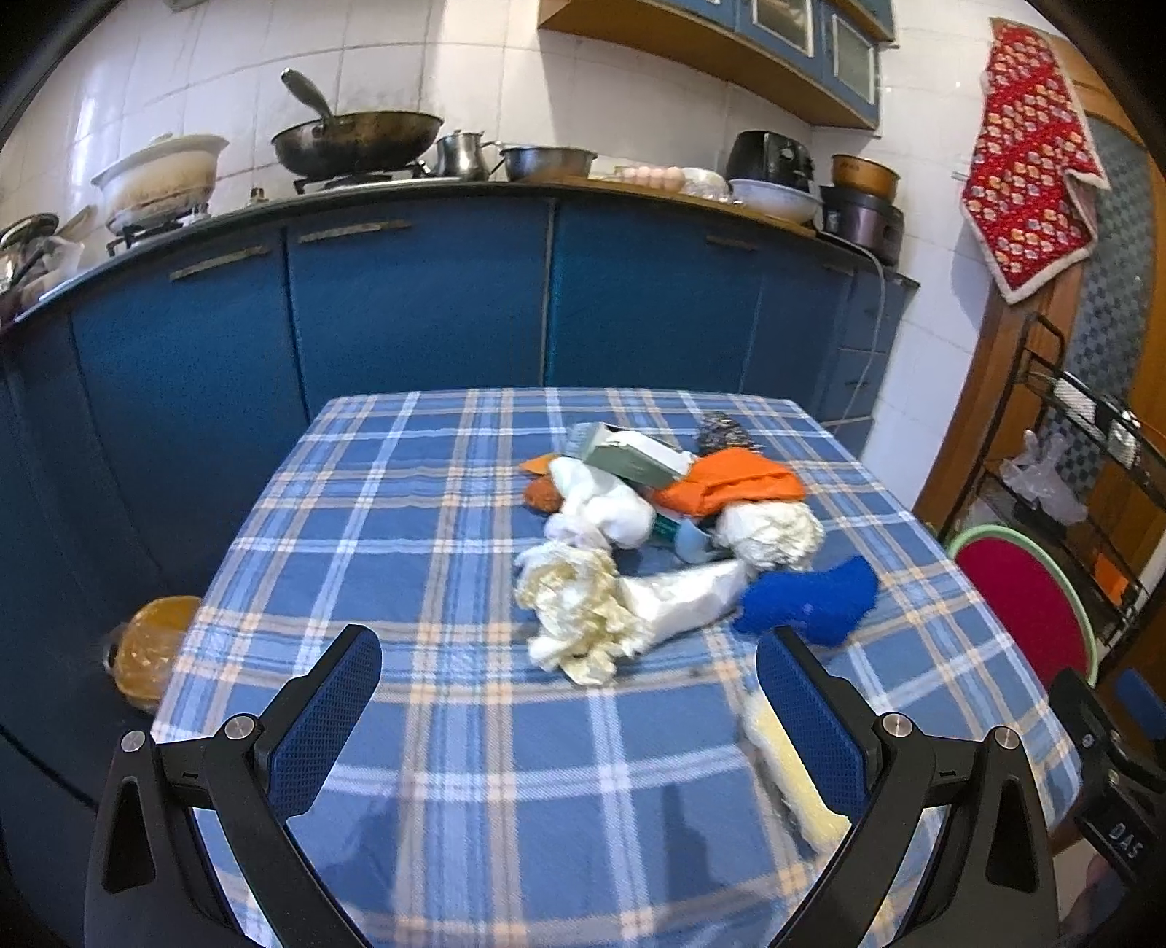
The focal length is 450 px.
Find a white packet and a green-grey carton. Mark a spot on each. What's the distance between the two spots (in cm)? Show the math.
White packet: at (686, 599), depth ≈ 22.1 cm
Green-grey carton: at (635, 453), depth ≈ 25.2 cm
Gap in the image plane ≈ 8.0 cm
Depth gap = 25.2 − 22.1 = 3.1 cm
Distance = √(gap in the image plane² + depth gap²) = √(8.0² + 3.1²) = 8.6 cm
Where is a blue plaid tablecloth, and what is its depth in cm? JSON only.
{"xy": [438, 555], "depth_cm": 26.9}
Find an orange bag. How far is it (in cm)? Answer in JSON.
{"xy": [729, 486], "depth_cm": 26.1}
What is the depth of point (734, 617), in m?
0.240
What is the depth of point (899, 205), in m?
0.938
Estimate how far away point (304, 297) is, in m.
0.477
